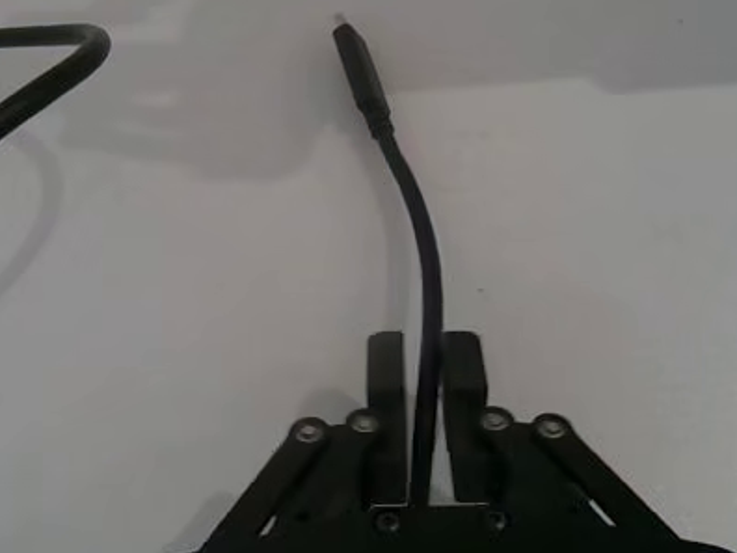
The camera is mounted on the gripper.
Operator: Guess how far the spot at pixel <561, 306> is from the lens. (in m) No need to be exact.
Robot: The depth is 0.21 m.
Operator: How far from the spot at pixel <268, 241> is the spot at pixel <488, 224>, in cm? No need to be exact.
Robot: Around 6 cm.
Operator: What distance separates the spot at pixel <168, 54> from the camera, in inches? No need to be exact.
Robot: The camera is 9 in from the spot at pixel <168, 54>.
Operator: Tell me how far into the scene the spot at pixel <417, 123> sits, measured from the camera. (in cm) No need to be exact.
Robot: It's roughly 23 cm from the lens.
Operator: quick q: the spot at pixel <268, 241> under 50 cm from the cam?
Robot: Yes.
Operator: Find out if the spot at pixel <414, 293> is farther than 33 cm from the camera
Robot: No.
